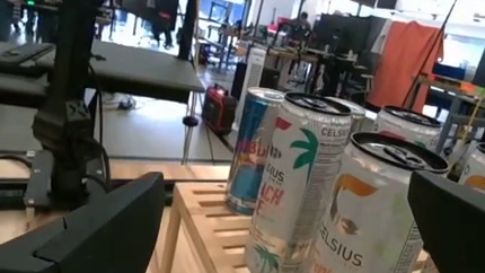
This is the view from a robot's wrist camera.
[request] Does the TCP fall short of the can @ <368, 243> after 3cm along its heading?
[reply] Yes
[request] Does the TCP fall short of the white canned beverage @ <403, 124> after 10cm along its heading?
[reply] Yes
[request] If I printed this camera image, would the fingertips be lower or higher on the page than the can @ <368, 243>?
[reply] Higher
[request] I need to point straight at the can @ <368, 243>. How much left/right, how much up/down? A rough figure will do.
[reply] Right: 5cm; down: 7cm
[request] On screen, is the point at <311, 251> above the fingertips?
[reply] No
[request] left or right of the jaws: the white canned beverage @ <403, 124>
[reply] Right
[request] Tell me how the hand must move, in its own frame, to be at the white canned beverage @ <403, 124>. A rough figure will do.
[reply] Right: 12cm; down: 6cm; forward: 20cm
